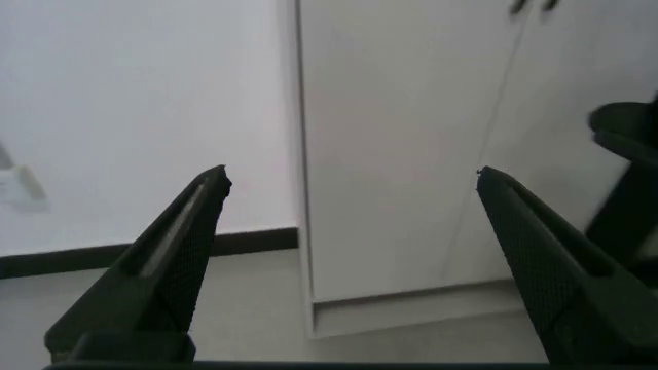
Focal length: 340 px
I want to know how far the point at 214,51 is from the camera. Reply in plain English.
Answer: It's roughly 50.8cm from the lens.
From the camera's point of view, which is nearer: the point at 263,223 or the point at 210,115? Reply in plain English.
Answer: The nearer one is the point at 210,115.
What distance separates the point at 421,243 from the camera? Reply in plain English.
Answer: Its depth is about 48.0cm.
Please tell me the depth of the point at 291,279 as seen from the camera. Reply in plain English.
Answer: Somewhere near 69.0cm.
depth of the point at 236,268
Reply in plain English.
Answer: Estimated at 70.4cm.
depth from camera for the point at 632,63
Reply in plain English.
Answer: Estimated at 36.3cm.
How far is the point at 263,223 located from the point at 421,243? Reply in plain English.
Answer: They're about 35.0cm apart.
